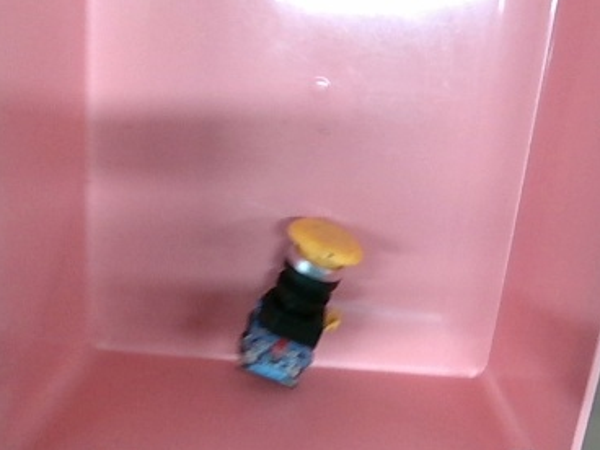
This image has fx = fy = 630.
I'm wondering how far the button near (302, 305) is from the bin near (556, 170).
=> Approximately 13.7 centimetres
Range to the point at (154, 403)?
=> Approximately 31.4 centimetres
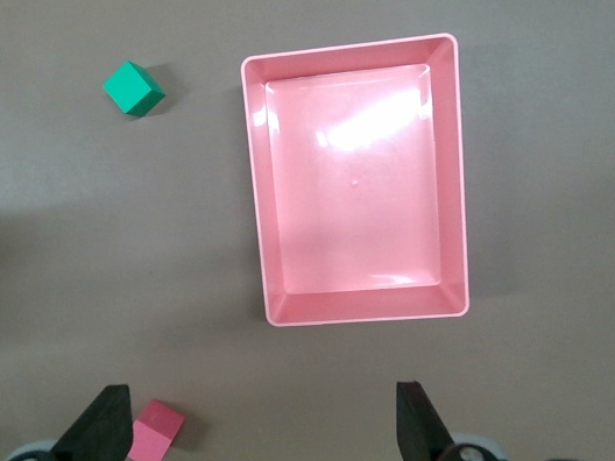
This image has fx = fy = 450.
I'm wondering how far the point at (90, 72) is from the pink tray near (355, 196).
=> Approximately 41.2 centimetres
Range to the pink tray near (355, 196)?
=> Approximately 62.3 centimetres
